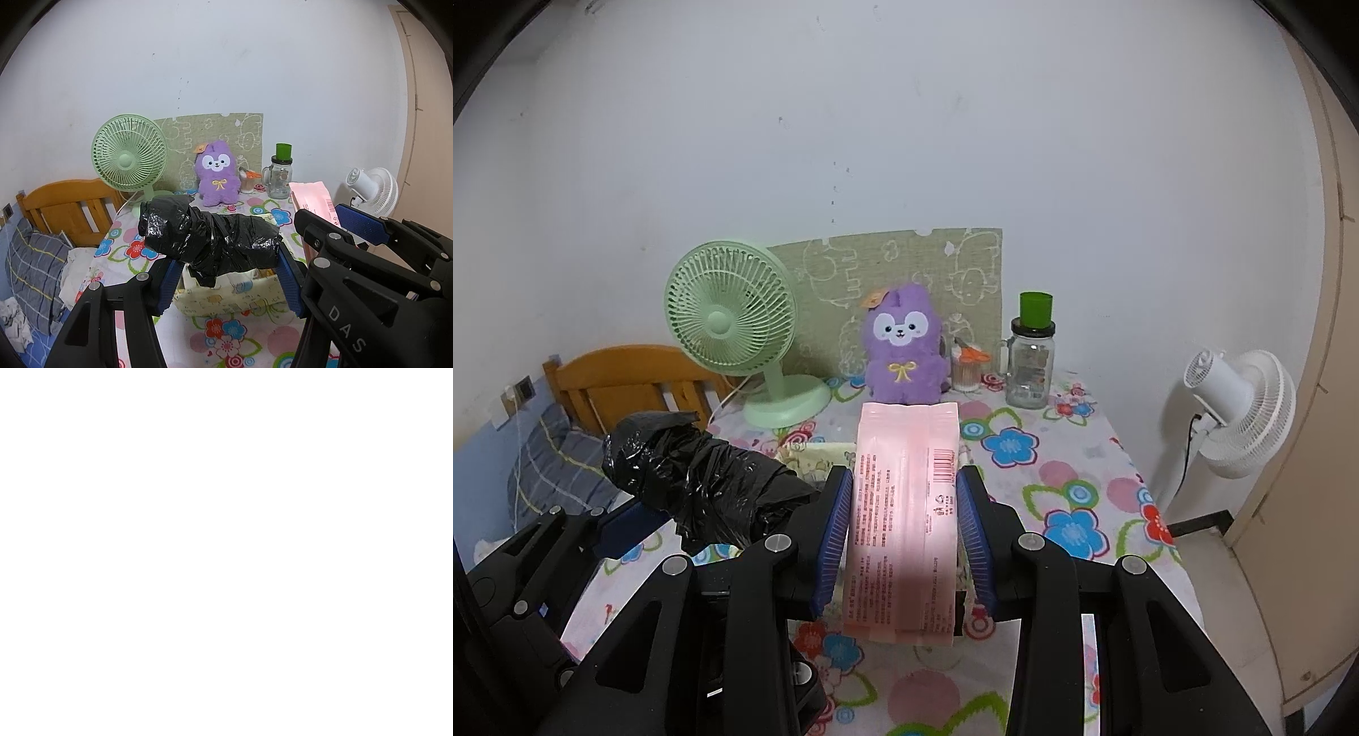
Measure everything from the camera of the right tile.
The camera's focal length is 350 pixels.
hey which is further back, the spot at pixel column 1044, row 624 or the spot at pixel column 874, row 528
The spot at pixel column 874, row 528.
What distance is the pink packet located at column 904, row 510 from the camera at?
11.6 cm.
distance camera the spot at pixel column 1014, row 292
61.3 cm.
Taking depth into account, what's the distance between the spot at pixel column 874, row 528 and the pink packet located at column 904, row 510?
1.2 cm.
